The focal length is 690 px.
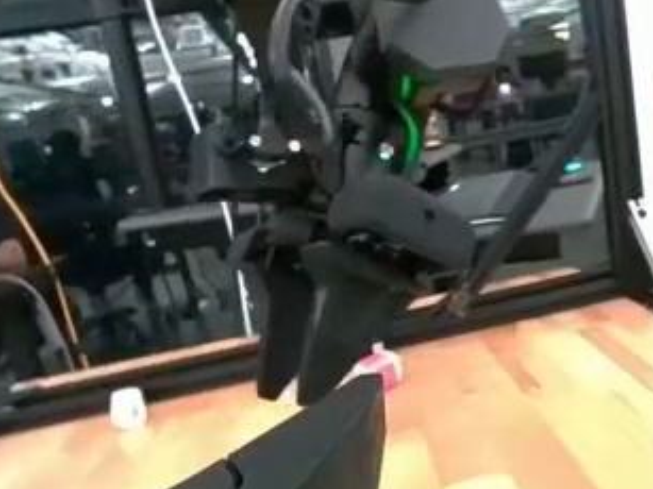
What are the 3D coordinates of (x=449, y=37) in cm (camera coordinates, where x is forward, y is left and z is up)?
(32.2, -5.8, 9.7)

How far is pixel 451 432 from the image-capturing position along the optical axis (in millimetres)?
549

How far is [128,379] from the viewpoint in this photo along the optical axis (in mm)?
834

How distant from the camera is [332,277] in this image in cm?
33.7

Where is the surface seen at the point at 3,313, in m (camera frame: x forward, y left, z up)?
(2.278, 0.944, -0.213)

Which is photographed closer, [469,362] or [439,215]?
[439,215]

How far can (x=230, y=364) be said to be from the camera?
31.95 inches

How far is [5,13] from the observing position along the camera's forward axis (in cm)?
348.5

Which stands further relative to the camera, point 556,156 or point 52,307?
point 52,307

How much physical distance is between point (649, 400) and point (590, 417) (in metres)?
0.054

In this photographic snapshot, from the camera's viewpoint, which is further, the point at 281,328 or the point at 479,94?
the point at 281,328

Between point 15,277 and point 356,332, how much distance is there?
2.253 m

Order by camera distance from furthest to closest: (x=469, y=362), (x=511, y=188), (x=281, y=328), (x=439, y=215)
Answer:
(x=511, y=188)
(x=469, y=362)
(x=281, y=328)
(x=439, y=215)

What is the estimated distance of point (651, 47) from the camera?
3058 mm

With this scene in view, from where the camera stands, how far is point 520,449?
495 mm

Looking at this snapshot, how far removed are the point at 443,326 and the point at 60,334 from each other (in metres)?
1.999

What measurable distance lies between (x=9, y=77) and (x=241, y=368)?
10.175 ft

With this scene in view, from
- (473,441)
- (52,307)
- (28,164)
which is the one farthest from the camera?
(28,164)

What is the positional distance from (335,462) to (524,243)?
3.064 feet

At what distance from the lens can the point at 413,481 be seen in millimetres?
490

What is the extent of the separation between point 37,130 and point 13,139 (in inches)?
4.24

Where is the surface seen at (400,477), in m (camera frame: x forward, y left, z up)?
(0.502, -0.055, -0.173)

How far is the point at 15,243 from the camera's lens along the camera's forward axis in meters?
2.527
